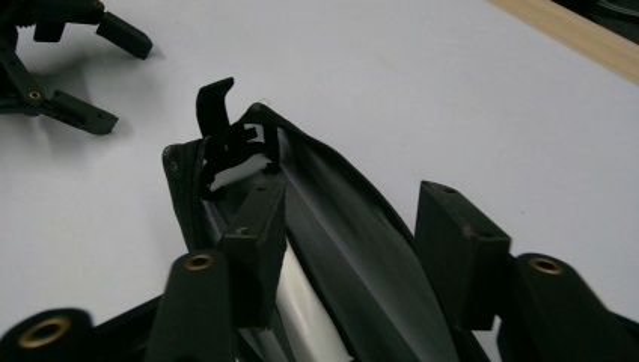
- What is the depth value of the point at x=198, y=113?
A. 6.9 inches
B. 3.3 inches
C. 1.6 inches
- A. 6.9 inches
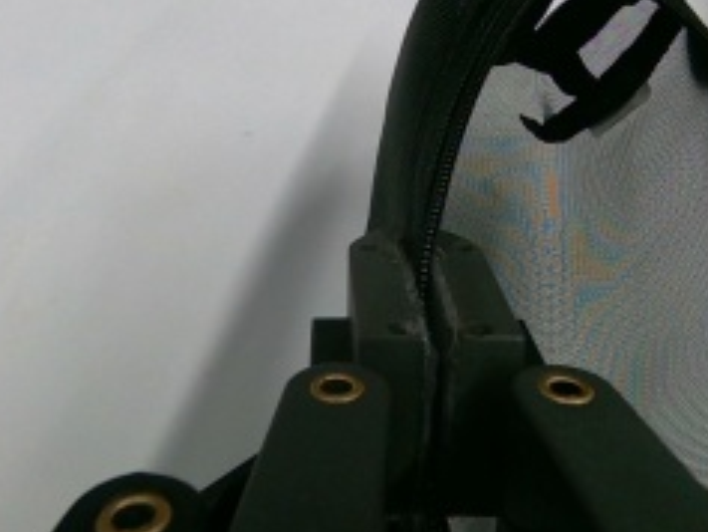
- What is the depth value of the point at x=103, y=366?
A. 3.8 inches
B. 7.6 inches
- B. 7.6 inches
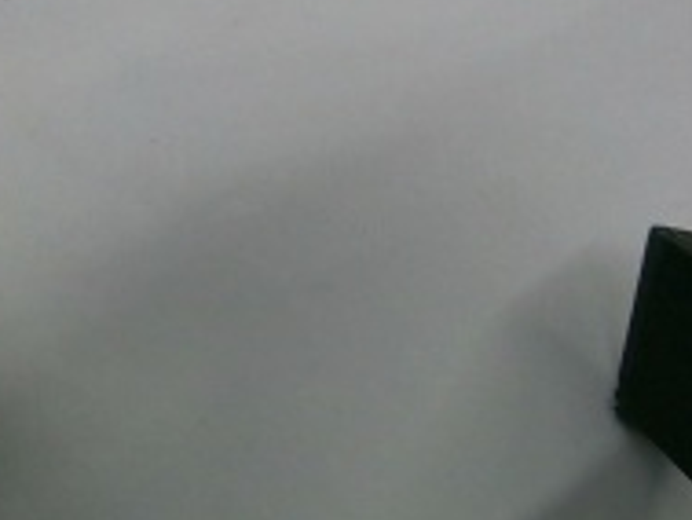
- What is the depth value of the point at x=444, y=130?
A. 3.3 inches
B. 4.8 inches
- B. 4.8 inches
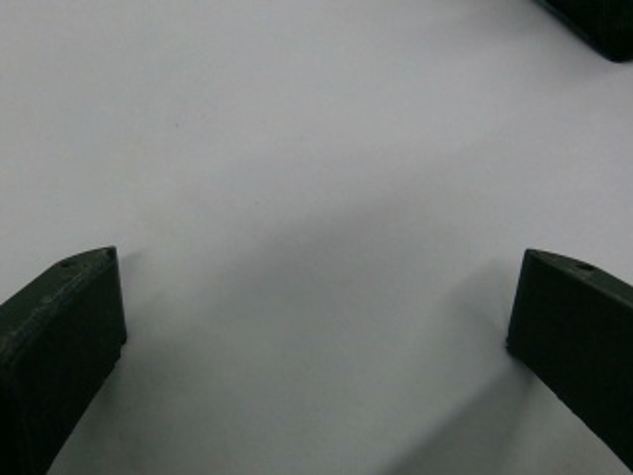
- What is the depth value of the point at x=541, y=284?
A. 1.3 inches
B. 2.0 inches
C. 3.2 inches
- C. 3.2 inches
